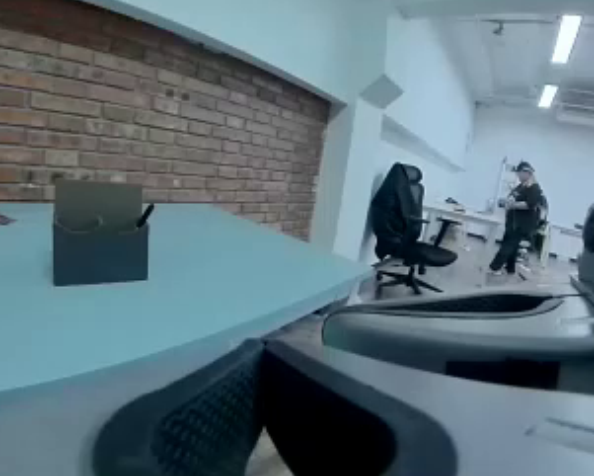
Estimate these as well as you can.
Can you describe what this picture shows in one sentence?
A robot or hand-held gripper is beside a light blue table holding a dark desk organizer, with a brick wall, a black office chair and a person in dark clothes in the background.

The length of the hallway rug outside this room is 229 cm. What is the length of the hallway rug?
229 cm

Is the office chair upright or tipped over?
The office chair is upright.

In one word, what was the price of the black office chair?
Unknown

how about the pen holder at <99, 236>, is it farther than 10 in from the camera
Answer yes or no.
Yes.

